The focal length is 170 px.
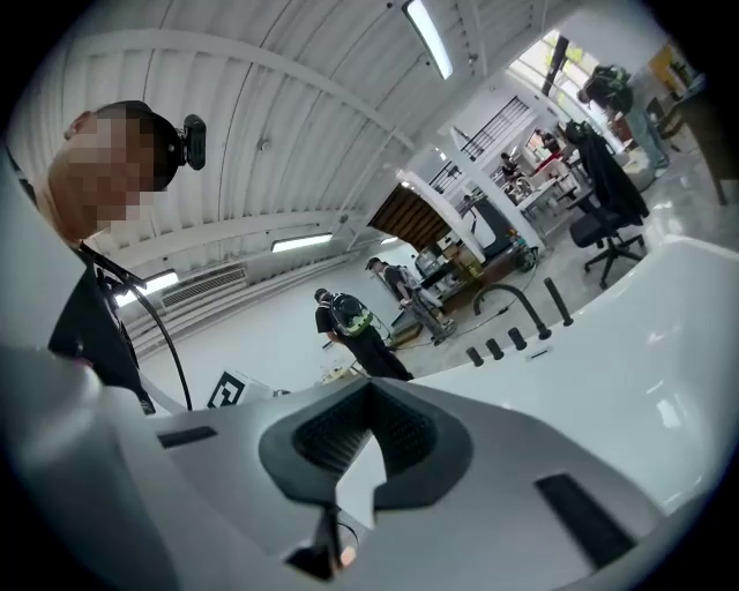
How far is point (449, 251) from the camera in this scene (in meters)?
3.27

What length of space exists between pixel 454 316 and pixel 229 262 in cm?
338.0

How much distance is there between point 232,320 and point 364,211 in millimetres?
3126

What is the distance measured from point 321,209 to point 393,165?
1.46m

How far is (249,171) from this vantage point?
4.171ft

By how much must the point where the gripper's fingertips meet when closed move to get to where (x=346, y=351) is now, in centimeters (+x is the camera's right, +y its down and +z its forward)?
(-39.5, 106.1, 313.4)

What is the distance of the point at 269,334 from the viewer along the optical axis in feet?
8.77

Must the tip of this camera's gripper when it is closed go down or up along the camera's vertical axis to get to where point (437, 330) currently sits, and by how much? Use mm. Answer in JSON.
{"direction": "down", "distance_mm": 474}

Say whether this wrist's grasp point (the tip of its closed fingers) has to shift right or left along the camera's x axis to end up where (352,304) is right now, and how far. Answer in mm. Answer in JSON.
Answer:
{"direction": "left", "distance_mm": 134}

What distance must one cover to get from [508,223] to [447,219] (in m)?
1.04

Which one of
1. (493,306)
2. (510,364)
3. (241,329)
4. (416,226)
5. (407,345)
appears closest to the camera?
(510,364)

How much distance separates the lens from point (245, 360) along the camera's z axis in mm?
2270

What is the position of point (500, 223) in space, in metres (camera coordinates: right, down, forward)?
(2.199, -1.166, 2.370)

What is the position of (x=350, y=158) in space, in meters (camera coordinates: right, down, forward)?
(-0.233, -1.805, 1.986)

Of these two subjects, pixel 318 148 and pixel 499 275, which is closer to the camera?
pixel 318 148

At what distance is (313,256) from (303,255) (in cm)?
31.5

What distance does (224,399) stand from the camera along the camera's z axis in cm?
13.6

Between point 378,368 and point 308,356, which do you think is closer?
point 378,368

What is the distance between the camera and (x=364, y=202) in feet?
10.46

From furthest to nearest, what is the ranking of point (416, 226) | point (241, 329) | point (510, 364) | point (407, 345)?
1. point (416, 226)
2. point (407, 345)
3. point (241, 329)
4. point (510, 364)

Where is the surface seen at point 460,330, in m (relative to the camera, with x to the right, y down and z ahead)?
(1.239, 0.500, 2.159)

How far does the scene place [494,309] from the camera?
185.7 centimetres

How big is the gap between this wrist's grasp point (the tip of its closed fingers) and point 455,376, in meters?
0.76

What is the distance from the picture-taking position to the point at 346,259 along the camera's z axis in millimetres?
4179

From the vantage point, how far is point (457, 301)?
2838 millimetres

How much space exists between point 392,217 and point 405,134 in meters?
1.84

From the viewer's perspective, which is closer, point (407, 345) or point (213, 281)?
point (213, 281)
